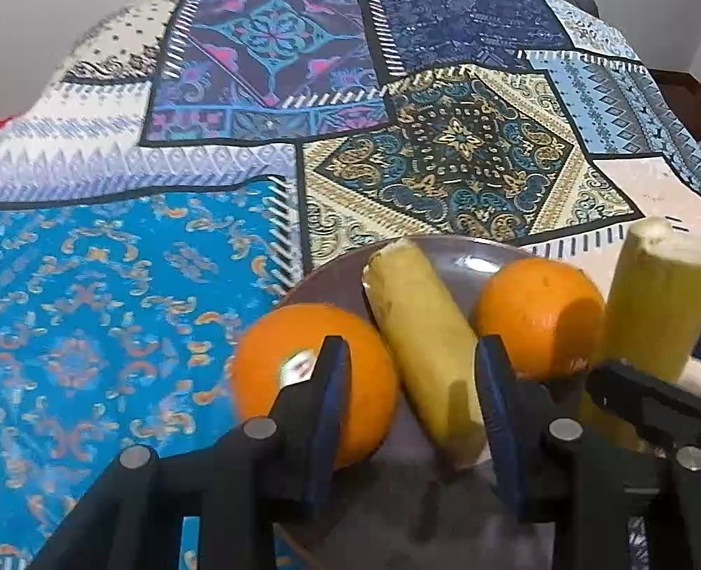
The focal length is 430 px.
How far into the scene is the spot at pixel (640, 559), counting from the camera? Tell me briefly. Answer: 13.2 centimeters, roughly.
I want to know how far the spot at pixel (602, 546) is from the camera. Tell me briefly. Answer: The spot at pixel (602, 546) sits about 4.7 centimeters away.
How much is the distance from the spot at pixel (640, 559) to the spot at pixel (602, 546)? Tell me briefly. Answer: Straight line: 15.4 centimeters.
Let me know the depth of the spot at pixel (611, 178). Tell me briefly. Answer: Close to 28.8 centimeters.
